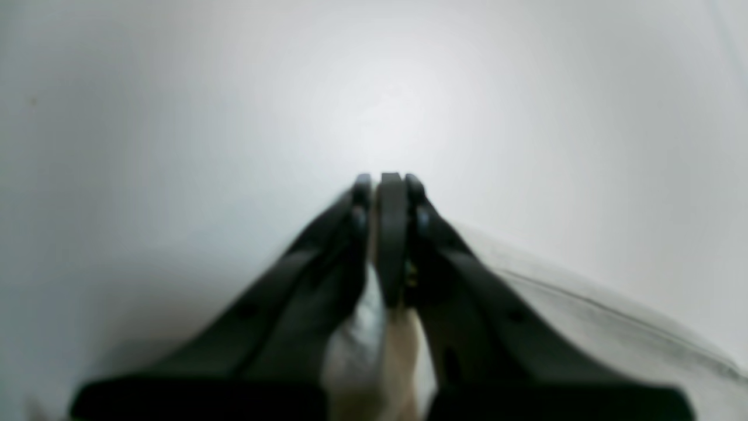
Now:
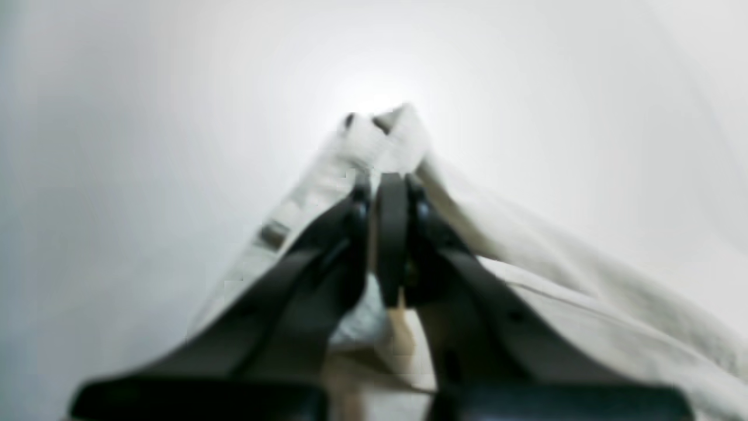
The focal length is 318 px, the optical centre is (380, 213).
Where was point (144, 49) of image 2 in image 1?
[78, 237]
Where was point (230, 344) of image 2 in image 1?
on the gripper
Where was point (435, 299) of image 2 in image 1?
on the gripper
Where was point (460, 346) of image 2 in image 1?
on the gripper
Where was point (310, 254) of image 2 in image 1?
on the gripper
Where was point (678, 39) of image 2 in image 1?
out of view
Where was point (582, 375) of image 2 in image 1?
on the gripper
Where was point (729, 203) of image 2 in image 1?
out of view
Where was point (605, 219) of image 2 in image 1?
out of view
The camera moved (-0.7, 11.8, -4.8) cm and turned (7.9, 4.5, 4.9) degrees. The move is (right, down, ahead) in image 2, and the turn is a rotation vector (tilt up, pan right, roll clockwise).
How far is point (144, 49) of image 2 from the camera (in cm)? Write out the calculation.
Same point in image 1: (78, 237)
Lens distortion: small
With the camera's turn undone = (78, 237) rotated by (-7.9, -4.5, -4.9) degrees = (23, 316)
Disparity in y = 316 - 49 = 267 px
Pixels from centre = 316 - 213 = 103 px
Depth = (focal length · move down - pixels from centre · move ahead) / disparity = (318 · 11.8 - 103 · (-4.8)) / 267 = (3752.4 - (-494.4)) / 267 = 4246.8 / 267 = 15.9 cm
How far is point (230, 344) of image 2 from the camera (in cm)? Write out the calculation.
Same point in image 1: it moves with the camera, so can't triangulate
Depth by eye ≈ 5.4 cm
